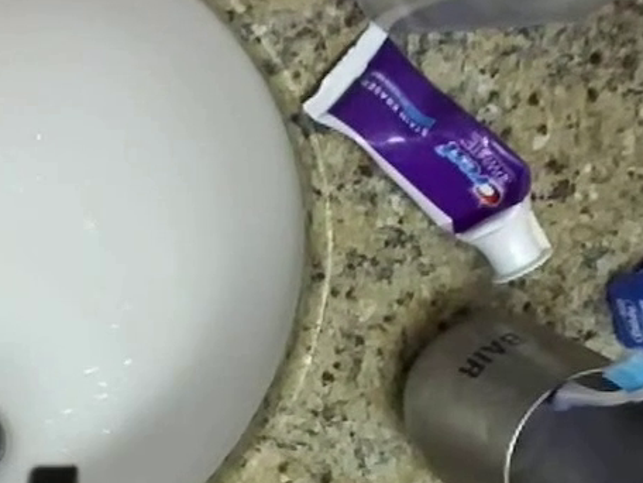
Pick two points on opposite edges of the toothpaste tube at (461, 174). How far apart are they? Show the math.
True size ≈ 14.1 cm
Endpoints: (337, 65), (549, 251)
Size in pixels = √((549 - 337)² + (251 - 65)²) = 282 px
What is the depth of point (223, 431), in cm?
52.3
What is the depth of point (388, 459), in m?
0.54
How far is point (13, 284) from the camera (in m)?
0.50
